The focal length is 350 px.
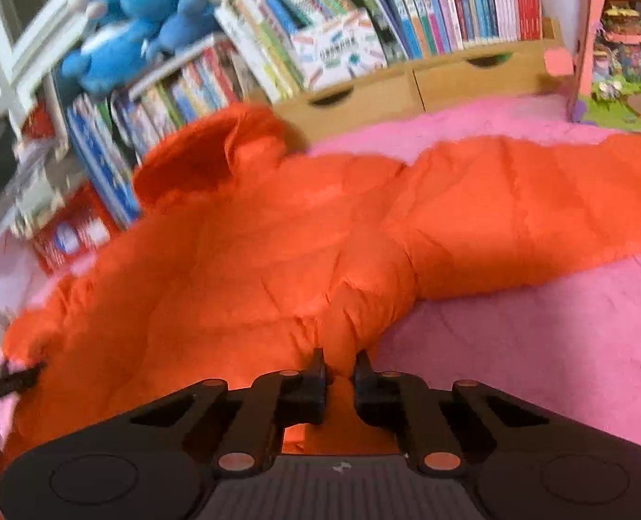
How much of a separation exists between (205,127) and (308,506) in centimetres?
40.9

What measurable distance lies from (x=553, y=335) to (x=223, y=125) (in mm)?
380

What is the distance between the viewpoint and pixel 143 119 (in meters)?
0.555

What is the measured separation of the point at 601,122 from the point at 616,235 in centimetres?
22.6

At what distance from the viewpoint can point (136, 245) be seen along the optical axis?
368 mm

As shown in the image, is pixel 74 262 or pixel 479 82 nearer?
pixel 479 82

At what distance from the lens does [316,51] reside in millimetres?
441

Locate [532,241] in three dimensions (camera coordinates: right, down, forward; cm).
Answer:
(11.8, -1.2, 17.1)

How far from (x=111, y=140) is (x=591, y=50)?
75.4 cm

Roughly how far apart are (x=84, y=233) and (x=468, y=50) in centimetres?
81.7

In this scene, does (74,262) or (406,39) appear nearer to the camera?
(406,39)

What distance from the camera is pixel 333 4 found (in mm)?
449

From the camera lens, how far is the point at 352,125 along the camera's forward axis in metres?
0.501

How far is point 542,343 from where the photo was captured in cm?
15.3

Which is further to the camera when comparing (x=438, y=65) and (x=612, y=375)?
(x=438, y=65)

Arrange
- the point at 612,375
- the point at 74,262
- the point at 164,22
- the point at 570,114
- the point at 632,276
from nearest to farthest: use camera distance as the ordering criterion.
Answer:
the point at 612,375
the point at 632,276
the point at 570,114
the point at 164,22
the point at 74,262

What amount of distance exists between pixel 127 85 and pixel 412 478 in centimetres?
68.9

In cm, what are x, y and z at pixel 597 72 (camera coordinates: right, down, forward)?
(29.4, -21.2, 25.1)

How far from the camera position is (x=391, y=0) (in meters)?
0.401

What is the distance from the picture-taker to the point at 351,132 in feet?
1.666

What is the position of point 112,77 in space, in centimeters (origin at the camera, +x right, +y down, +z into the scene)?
(-38.2, -33.6, 49.6)

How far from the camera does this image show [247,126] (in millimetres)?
368

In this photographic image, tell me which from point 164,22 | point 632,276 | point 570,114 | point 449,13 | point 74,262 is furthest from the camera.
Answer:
point 74,262
